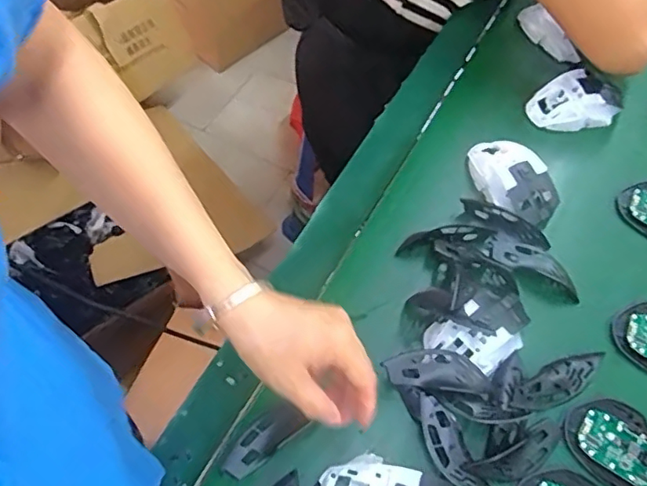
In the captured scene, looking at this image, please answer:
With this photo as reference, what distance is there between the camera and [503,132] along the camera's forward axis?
2.180ft

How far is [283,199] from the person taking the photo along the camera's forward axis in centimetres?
155.0

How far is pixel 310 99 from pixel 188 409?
627mm

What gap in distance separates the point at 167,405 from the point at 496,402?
55.6 centimetres

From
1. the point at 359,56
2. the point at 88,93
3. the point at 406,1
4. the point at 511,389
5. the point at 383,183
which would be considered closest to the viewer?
the point at 88,93

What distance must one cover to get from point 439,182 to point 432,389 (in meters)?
0.25

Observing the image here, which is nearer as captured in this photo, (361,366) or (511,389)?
(361,366)

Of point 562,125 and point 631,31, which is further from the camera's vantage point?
point 562,125

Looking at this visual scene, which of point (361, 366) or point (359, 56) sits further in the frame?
point (359, 56)

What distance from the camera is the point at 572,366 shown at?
1.661 ft

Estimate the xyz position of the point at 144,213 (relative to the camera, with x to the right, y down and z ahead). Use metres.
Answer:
(-0.116, -0.019, 0.372)

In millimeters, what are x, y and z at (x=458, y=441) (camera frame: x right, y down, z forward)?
(114, 169, 466)

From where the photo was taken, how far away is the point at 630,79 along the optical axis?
681 millimetres

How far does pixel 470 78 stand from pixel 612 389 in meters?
0.41

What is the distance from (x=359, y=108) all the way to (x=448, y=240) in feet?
1.31

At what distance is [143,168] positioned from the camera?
372mm

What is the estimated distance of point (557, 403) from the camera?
0.49m

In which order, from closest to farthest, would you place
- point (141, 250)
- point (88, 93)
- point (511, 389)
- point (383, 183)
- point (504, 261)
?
point (88, 93) → point (511, 389) → point (504, 261) → point (383, 183) → point (141, 250)

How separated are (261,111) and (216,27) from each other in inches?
9.86

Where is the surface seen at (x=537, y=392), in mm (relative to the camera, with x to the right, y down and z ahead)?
(192, 134, 493)

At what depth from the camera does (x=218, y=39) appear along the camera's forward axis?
1.60 metres

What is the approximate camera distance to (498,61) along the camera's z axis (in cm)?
73.2

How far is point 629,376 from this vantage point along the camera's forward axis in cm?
50.8
